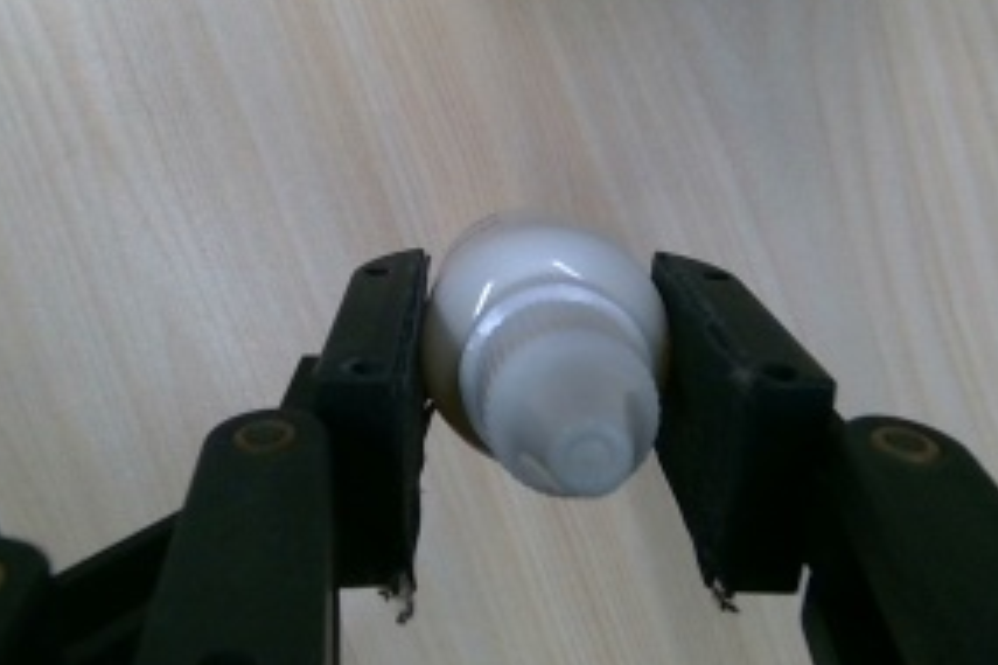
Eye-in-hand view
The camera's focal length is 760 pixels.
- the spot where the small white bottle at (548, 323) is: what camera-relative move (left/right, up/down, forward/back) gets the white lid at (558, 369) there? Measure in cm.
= 0.1 left; 0.4 up; 0.4 forward
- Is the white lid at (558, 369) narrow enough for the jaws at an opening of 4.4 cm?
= Yes
